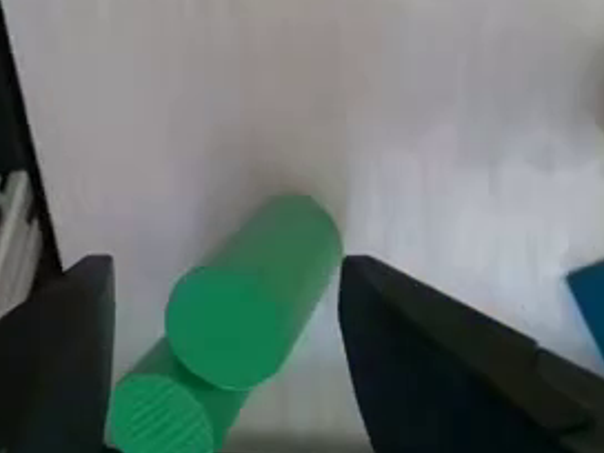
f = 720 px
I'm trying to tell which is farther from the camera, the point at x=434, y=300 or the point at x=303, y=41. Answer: the point at x=303, y=41
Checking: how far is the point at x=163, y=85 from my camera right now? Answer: about 0.222 meters
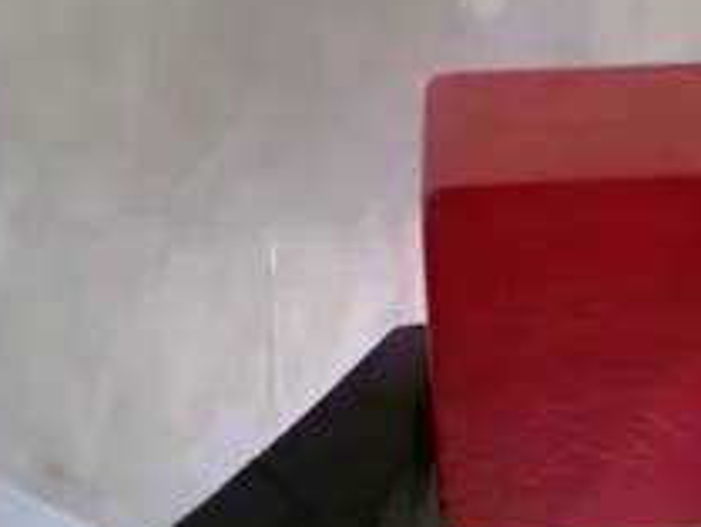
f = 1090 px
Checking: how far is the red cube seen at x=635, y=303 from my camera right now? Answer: about 0.076 meters
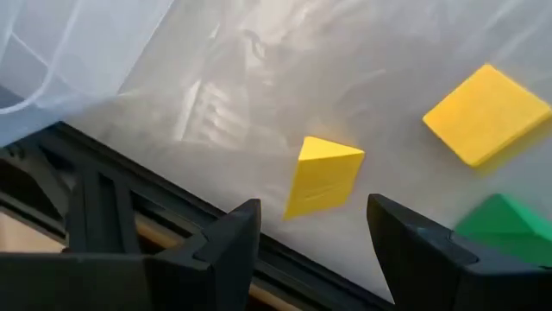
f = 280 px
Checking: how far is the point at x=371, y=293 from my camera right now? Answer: about 0.170 meters
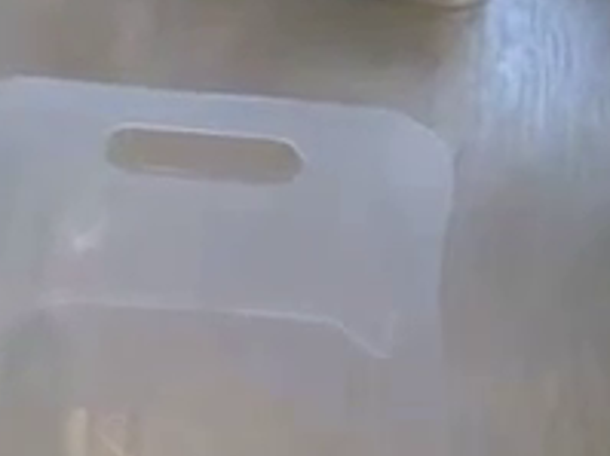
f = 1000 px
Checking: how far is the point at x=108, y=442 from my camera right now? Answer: about 0.294 meters
